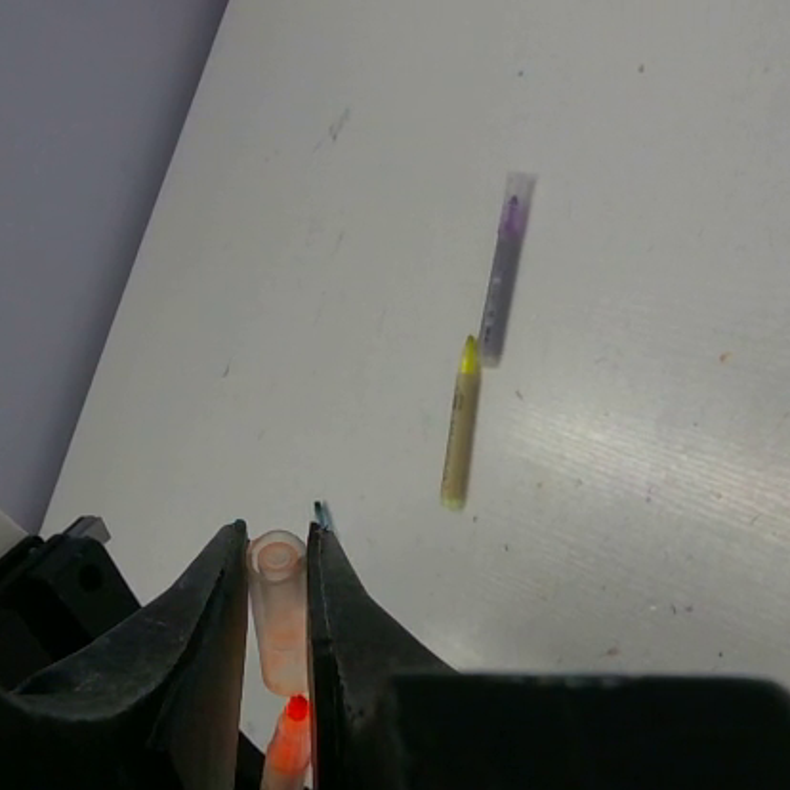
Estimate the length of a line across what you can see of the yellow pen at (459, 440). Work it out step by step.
True size ≈ 10.4 cm
Edges: (451, 507), (473, 337)
Size in the image = √((473 - 451)² + (507 - 337)²) = 171 px
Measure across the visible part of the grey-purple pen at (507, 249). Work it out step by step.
True size ≈ 12.2 cm
Edges: (485, 365), (522, 174)
Size in the image = √((522 - 485)² + (365 - 174)²) = 195 px
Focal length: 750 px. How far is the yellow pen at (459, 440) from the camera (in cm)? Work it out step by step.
Depth = focal length × true size / size in the image = 750 × 10.4 / 171 = 45.6 cm
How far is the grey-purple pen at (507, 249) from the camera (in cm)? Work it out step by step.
Depth = focal length × true size / size in the image = 750 × 12.2 / 195 = 46.9 cm
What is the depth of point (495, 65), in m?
0.495
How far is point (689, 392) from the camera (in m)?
0.363
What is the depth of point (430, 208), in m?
0.508
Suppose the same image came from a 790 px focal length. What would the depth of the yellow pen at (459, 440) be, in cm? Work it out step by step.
Depth = focal length × true size / size in the image = 790 × 10.4 / 171 = 48.0 cm
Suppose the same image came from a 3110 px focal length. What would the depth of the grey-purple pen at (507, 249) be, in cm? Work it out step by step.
Depth = focal length × true size / size in the image = 3110 × 12.2 / 195 = 194.6 cm
